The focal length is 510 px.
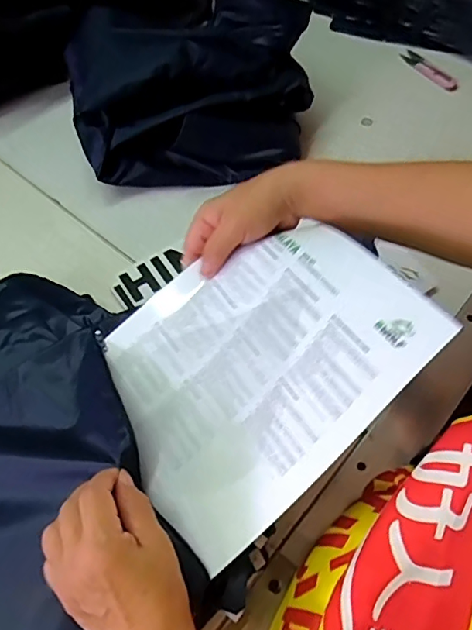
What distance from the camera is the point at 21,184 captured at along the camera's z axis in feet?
2.093

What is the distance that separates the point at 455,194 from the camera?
0.355m

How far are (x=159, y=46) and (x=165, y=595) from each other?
1.812 ft

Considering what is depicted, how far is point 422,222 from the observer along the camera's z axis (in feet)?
1.223

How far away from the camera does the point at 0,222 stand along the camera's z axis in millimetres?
610

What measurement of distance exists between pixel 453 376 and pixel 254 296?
0.301m

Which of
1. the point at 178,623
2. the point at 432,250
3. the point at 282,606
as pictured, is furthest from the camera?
the point at 432,250

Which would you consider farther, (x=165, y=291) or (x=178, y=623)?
(x=165, y=291)

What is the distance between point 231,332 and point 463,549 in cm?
23.3

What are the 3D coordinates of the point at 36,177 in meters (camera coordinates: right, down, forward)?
(-0.253, -0.174, 0.643)

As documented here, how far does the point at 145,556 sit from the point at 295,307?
0.195 meters

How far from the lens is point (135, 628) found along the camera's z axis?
0.967ft

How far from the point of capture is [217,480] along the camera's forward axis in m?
0.367

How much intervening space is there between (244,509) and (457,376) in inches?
13.25

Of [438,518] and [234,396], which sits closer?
[438,518]

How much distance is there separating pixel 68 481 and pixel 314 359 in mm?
208

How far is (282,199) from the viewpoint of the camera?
410 mm

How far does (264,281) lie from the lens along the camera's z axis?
0.399 meters

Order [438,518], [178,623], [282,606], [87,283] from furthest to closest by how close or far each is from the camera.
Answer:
[87,283] → [282,606] → [178,623] → [438,518]

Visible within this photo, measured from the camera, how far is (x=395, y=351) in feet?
1.034

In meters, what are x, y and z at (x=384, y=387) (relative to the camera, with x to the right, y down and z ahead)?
(0.092, 0.045, 0.314)

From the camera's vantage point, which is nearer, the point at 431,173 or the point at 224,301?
the point at 431,173

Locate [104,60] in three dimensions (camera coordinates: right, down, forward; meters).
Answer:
(-0.148, -0.285, 0.572)
